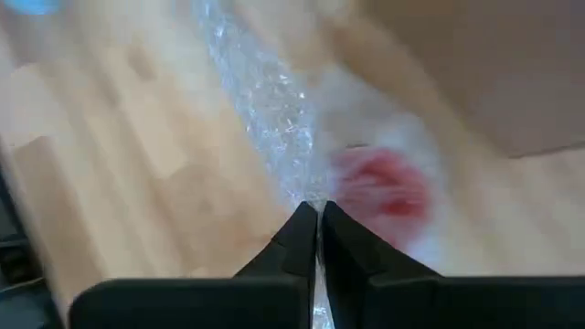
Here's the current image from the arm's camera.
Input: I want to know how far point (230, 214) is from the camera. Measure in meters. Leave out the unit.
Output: 0.311
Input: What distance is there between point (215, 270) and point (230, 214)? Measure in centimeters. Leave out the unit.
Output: 5.8
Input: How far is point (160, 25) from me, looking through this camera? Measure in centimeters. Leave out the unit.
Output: 35.1
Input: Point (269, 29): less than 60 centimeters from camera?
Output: yes
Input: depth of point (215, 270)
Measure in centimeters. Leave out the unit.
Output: 29.9
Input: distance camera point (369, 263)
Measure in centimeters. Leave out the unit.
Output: 6.2
